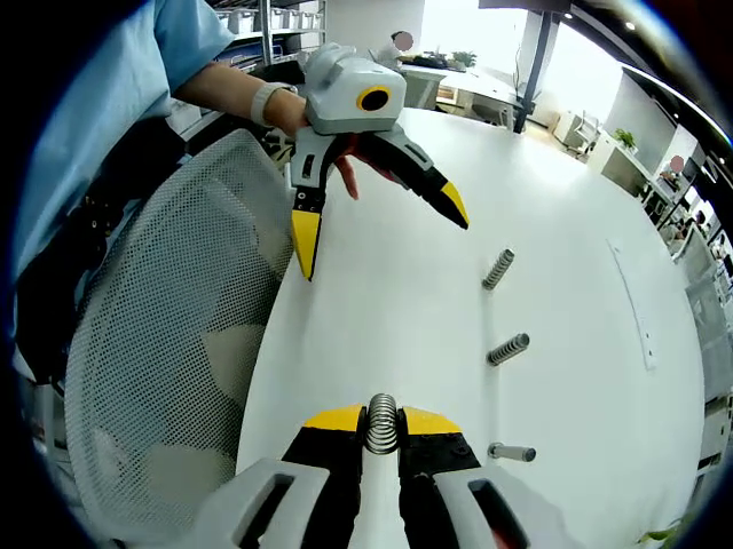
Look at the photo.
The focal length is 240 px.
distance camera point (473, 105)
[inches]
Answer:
86.1
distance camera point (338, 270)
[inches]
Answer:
10.5
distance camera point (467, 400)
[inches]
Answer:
7.8
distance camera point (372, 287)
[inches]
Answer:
10.1
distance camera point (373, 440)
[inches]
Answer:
3.4
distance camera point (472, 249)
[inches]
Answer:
11.4
